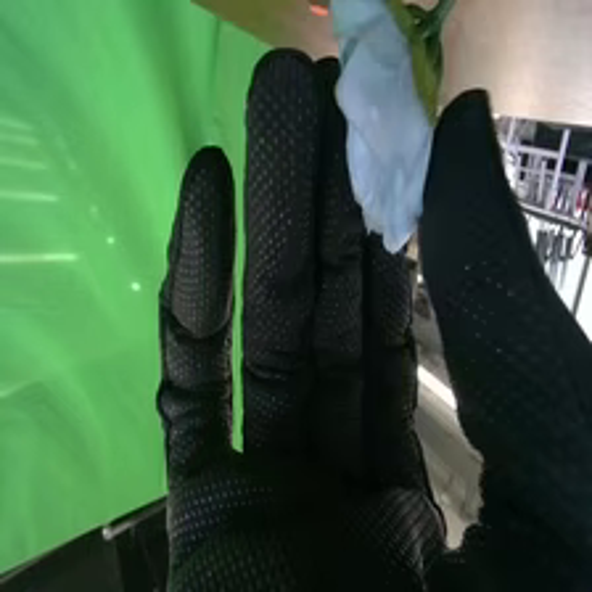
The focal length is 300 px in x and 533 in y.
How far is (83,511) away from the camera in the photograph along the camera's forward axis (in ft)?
3.17

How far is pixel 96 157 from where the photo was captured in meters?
0.86

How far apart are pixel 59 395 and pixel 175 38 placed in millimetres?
708

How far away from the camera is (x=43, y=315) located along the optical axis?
2.767 feet

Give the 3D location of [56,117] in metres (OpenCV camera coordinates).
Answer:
(-0.654, -0.269, 0.799)

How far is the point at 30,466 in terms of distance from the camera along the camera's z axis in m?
0.88

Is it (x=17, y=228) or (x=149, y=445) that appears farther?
(x=149, y=445)

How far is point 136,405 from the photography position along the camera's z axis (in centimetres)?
102.7

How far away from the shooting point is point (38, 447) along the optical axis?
87.9 cm

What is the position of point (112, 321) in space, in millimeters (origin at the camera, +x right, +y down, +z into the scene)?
(-594, 48, 944)

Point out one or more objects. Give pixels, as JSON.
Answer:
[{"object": "pale blue flower", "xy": [381, 112]}]

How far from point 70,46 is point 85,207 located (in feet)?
0.79

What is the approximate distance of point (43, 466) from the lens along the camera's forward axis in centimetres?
89.3

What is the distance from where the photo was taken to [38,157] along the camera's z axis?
792 millimetres

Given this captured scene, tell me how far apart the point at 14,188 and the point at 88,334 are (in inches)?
10.99

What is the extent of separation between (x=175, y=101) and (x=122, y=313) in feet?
1.39
